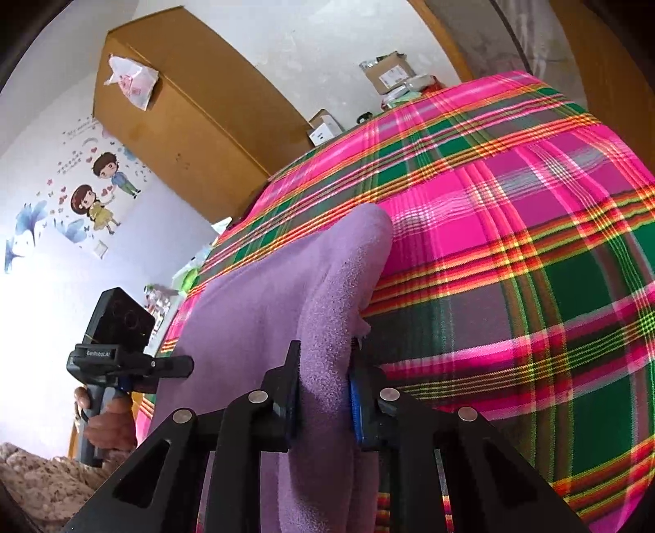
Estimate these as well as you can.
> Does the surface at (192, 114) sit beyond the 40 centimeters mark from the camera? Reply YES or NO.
YES
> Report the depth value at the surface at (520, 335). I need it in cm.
10.2
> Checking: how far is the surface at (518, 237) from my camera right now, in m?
0.130
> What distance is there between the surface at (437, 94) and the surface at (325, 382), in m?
0.514
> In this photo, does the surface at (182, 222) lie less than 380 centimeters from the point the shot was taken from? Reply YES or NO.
YES
